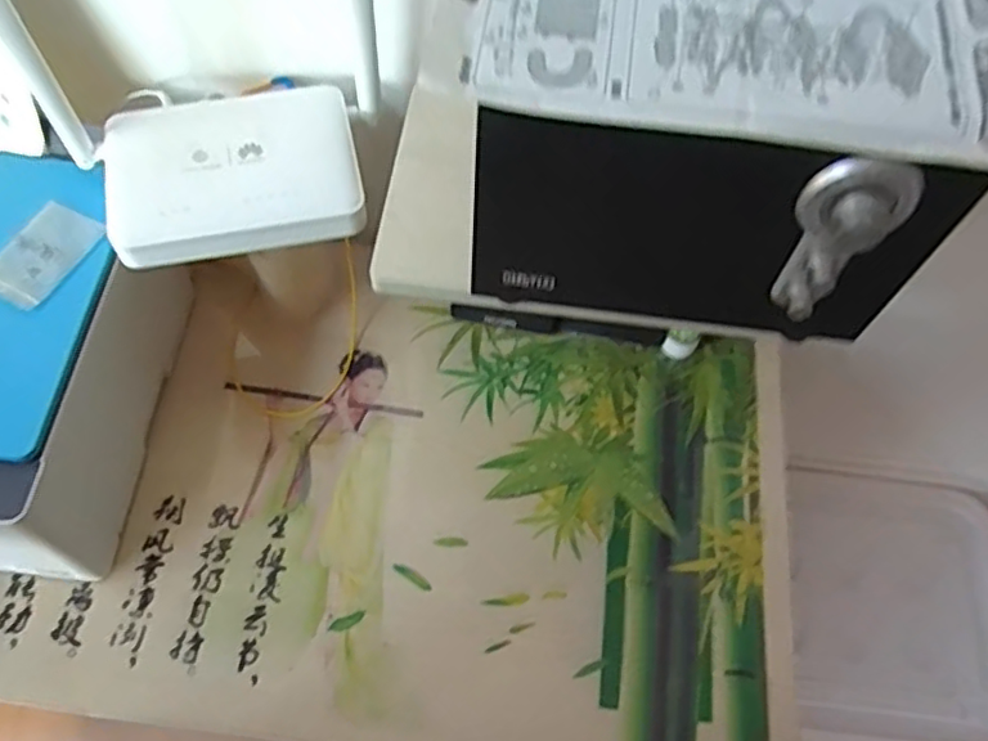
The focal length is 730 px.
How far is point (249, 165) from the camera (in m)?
0.546
